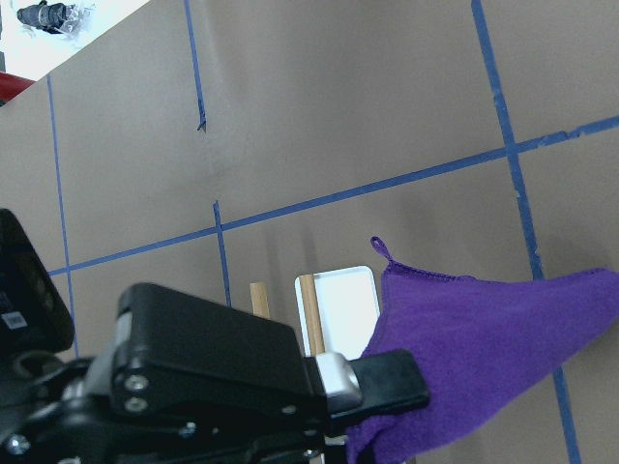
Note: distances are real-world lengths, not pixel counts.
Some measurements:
The spot at pixel (570, 201) and the spot at pixel (472, 142) sit about 11.0 centimeters from each other.
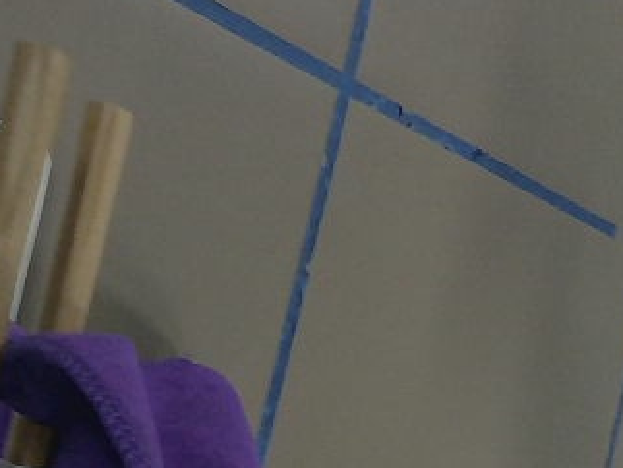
The spot at pixel (289, 306) and the spot at pixel (178, 351) sit about 7.8 centimeters from each other.
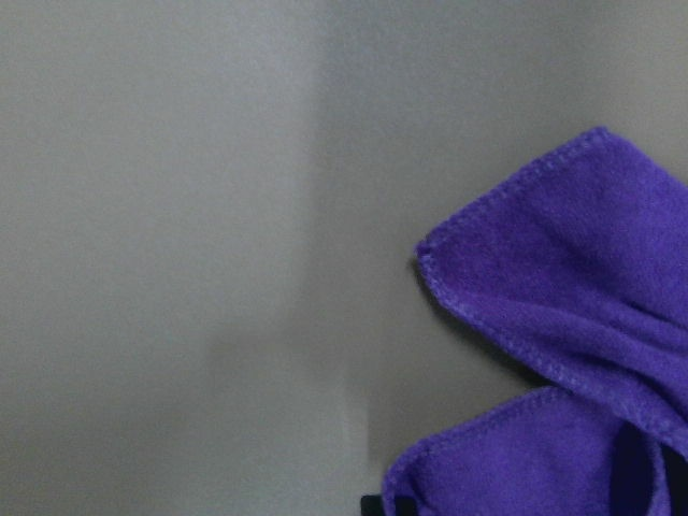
The spot at pixel (363, 45) and the spot at pixel (258, 473) sit about 15.5 centimeters from each other.
